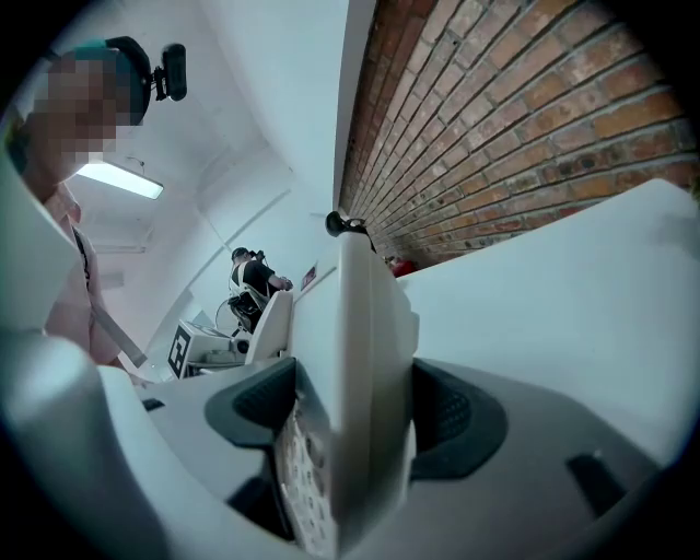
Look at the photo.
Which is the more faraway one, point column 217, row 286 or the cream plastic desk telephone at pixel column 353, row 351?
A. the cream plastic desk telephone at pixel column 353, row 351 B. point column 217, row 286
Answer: B
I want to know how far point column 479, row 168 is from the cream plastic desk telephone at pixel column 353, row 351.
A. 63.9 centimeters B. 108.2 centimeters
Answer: A
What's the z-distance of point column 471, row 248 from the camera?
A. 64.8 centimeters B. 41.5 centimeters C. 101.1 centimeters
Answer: A
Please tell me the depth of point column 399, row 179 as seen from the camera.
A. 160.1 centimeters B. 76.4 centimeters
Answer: B
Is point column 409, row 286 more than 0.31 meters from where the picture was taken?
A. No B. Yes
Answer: B
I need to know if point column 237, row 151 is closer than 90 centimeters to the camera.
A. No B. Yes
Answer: A
